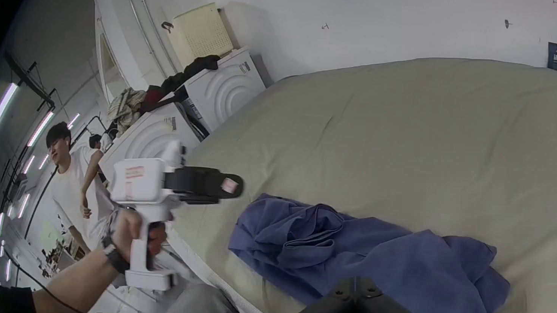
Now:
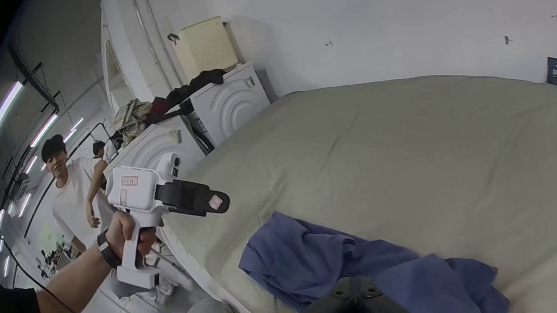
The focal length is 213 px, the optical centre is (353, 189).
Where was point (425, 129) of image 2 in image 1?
[421, 109]
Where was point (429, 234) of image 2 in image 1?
[424, 213]
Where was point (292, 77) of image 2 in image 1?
[288, 61]
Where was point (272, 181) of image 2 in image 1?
[265, 163]
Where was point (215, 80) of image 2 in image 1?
[210, 66]
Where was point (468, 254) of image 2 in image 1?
[465, 233]
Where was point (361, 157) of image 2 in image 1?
[355, 136]
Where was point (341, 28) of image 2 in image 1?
[337, 11]
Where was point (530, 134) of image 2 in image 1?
[529, 115]
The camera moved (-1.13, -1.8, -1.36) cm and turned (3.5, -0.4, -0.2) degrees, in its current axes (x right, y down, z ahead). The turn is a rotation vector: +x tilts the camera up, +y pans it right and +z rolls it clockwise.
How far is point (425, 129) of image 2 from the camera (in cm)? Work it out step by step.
In image 1: (421, 109)
Lens distortion: too large to triangulate
Depth ≈ 55.7 cm
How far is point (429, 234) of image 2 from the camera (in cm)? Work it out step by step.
In image 1: (424, 213)
Lens distortion: small
Without the rotation = (424, 213) rotated by (-3.5, 0.4, 0.2) degrees = (426, 227)
Disparity in y = 227 - 234 = -7 px, too small to triangulate
Depth ≈ 33.2 cm
